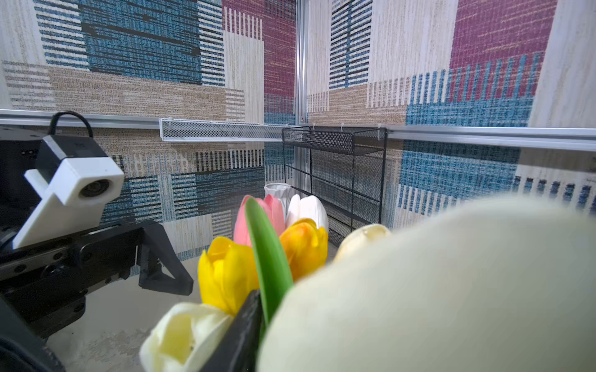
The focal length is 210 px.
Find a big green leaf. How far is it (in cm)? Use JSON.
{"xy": [274, 272], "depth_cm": 8.9}
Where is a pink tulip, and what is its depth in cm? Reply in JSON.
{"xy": [272, 202], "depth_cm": 15.3}
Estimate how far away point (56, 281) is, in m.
0.172
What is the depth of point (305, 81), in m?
0.811
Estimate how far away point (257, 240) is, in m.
0.095
